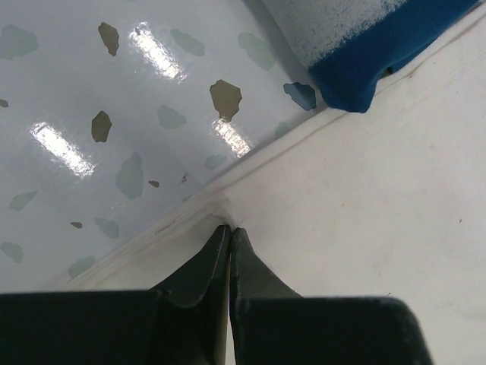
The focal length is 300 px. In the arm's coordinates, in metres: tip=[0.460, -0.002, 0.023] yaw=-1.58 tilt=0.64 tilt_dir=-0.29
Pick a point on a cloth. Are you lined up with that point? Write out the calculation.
Cloth: pixel (348, 41)
Going straight down, the gripper lands at: (228, 226)
Offset right in the picture ≈ 0.039 m
Offset up in the picture ≈ 0.084 m
Picture right, in the arm's axes = (cos(yaw), sin(yaw)) = (cos(-1.58), sin(-1.58)) = (-0.009, -1.000)
Picture up, in the arm's axes = (-sin(yaw), cos(yaw)) = (1.000, -0.009)
Move = offset right · picture right + offset up · picture up = 0.039 · (-0.009, -1.000) + 0.084 · (1.000, -0.009) = (0.084, -0.040) m
Target = tip + move = (0.460, -0.002) + (0.084, -0.040) = (0.544, -0.042) m
Distance to move = √(0.084² + (-0.040)²) = 0.093 m
Lined up (within 0.02 m)? 0.093 ≥ 0.02, so no
